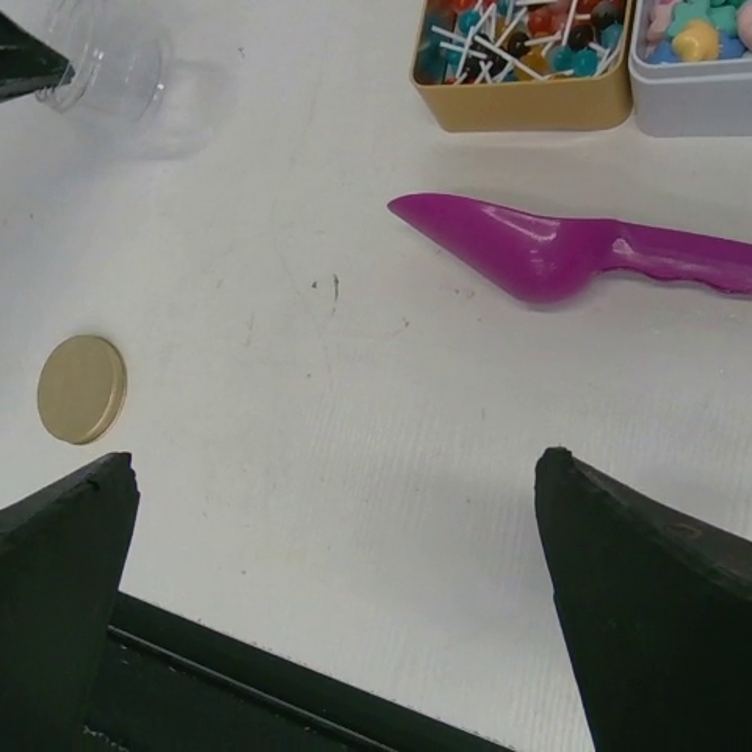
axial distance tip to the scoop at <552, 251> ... 18.1 cm.
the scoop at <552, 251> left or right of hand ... Right.
